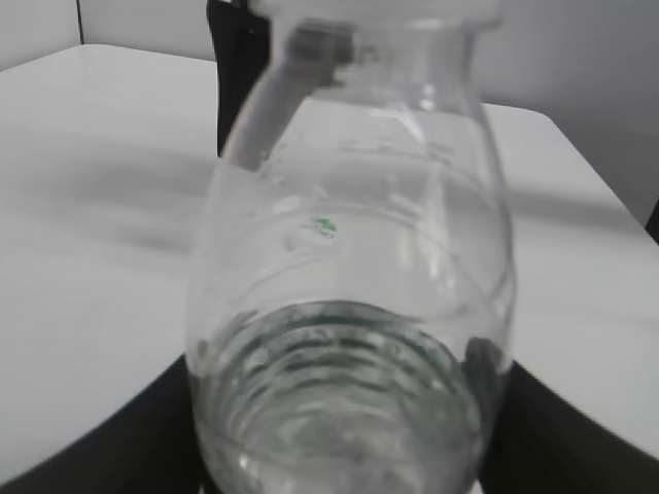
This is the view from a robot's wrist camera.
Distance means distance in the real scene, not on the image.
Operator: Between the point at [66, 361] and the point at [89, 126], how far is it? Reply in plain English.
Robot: roughly 291 mm
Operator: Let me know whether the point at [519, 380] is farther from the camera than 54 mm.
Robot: yes
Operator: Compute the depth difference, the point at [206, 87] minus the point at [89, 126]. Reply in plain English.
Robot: Around 135 mm, I think.
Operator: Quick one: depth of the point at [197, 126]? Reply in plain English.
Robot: Roughly 482 mm.
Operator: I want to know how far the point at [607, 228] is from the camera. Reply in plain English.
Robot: It's roughly 393 mm from the lens.
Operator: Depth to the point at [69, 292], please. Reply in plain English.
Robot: Roughly 258 mm.
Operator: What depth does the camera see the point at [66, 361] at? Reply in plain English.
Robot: About 218 mm.
